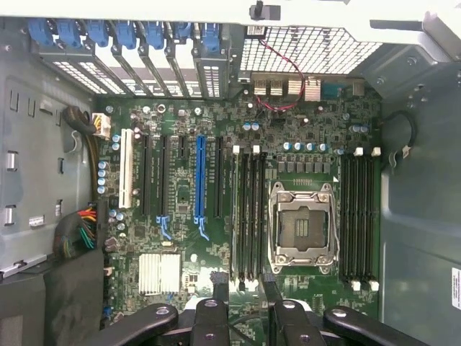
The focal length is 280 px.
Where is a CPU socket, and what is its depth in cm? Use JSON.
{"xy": [303, 236], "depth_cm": 32.0}
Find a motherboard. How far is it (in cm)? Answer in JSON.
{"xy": [202, 176], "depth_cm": 31.4}
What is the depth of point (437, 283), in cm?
23.9
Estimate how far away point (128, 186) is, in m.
0.309
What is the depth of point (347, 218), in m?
0.323
